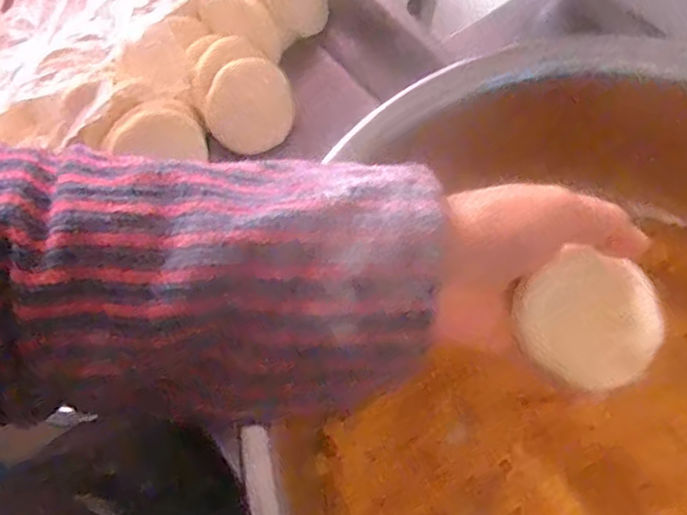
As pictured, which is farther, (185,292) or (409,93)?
(409,93)

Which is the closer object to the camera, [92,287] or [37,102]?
[92,287]

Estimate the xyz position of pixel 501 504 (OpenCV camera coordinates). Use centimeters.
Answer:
(10.0, 15.7, 38.6)

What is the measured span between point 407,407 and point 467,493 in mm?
65

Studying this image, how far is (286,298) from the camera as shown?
9.32 inches

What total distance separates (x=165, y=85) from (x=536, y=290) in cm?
31.0

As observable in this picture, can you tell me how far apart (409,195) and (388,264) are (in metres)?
0.03

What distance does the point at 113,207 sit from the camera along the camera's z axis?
244 mm

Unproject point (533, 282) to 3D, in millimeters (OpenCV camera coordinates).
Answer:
(92, 12, 297)

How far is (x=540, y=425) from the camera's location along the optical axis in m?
0.40

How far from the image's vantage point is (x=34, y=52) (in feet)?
1.47

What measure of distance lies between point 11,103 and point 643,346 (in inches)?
17.23

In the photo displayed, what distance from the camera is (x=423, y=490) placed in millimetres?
384

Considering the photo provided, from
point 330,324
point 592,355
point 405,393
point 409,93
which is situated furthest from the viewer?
point 405,393

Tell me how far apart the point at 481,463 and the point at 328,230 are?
0.24 m

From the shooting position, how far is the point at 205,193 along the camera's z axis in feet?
0.81

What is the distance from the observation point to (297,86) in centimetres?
52.9

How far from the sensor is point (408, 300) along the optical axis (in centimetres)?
23.7

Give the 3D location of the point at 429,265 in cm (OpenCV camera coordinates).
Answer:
(3.3, 0.3, 23.6)

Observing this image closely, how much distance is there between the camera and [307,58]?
53.1 cm

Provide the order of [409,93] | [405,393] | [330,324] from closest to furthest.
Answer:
1. [330,324]
2. [409,93]
3. [405,393]

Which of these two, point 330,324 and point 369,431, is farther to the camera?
point 369,431

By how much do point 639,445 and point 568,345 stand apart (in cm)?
14.3
